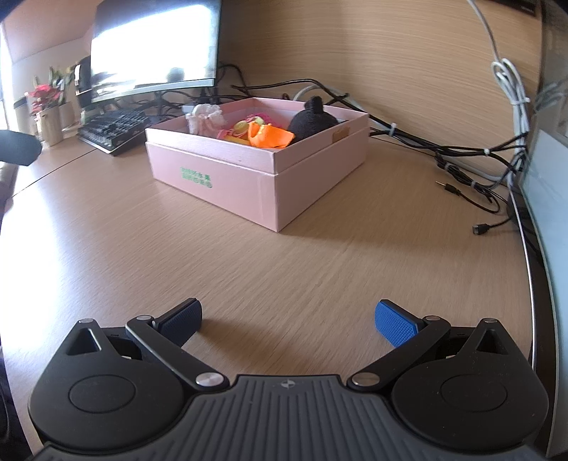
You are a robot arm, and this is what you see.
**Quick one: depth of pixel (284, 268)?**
0.187 meters

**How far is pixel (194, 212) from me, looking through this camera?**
0.242 meters

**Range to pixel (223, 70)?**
0.545 meters

